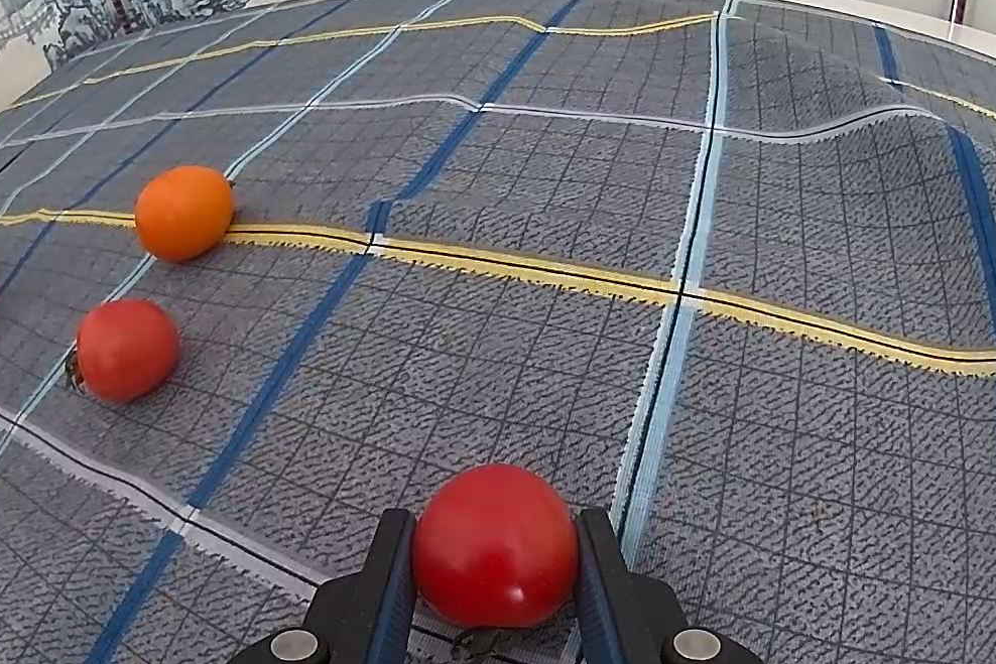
Operator: How much jaw opening does the red tomato located at x=493, y=546 require?
Robot: ~3.0 centimeters
Operator: Depth-wise, which is further back, the checked cloth located at x=840, y=447 or the red tomato located at x=493, y=546?
Robot: the checked cloth
